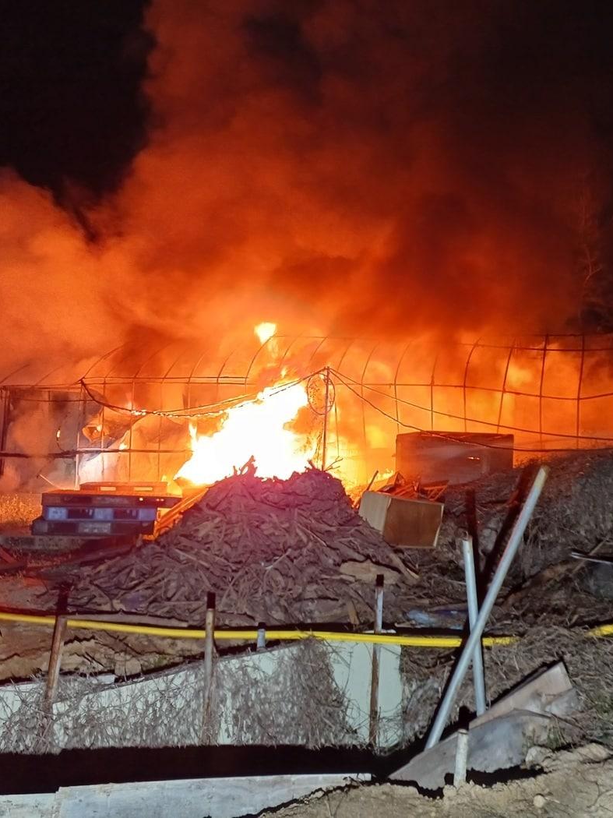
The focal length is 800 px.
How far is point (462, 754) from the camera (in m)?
3.801
